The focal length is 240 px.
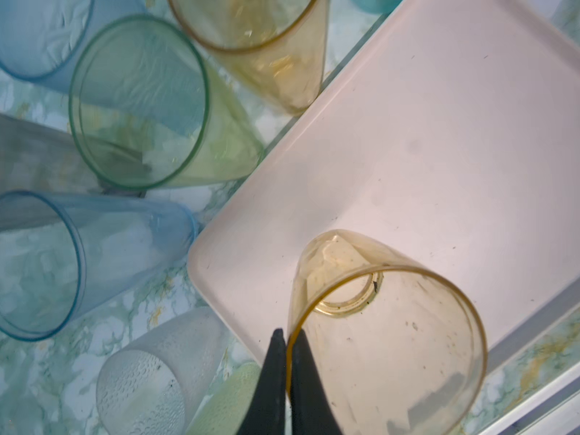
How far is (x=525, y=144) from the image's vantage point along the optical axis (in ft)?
0.68

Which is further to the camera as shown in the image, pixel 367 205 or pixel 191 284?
pixel 191 284

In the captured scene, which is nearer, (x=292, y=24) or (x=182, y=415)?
(x=292, y=24)

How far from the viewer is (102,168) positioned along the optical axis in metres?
0.13

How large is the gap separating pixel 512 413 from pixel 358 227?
206 mm

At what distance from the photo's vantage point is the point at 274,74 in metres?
0.14

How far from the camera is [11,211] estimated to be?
0.15 metres

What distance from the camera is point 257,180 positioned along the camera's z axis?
0.823 ft

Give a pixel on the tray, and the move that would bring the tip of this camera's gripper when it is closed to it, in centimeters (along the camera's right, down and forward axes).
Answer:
[451,150], offset (14.7, -10.1, 12.2)

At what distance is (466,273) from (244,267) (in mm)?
211

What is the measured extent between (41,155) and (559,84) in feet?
1.34

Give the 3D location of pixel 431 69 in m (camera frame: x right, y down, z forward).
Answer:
(0.128, -0.126, 0.215)

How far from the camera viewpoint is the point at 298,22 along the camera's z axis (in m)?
0.10

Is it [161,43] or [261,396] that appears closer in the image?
[261,396]

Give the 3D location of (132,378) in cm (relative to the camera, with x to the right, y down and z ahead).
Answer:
(-11.9, 11.3, 19.1)

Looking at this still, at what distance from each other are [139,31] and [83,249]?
115 mm

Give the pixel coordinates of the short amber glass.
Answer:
[388,339]

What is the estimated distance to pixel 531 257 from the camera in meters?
0.22

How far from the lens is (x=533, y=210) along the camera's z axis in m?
0.21
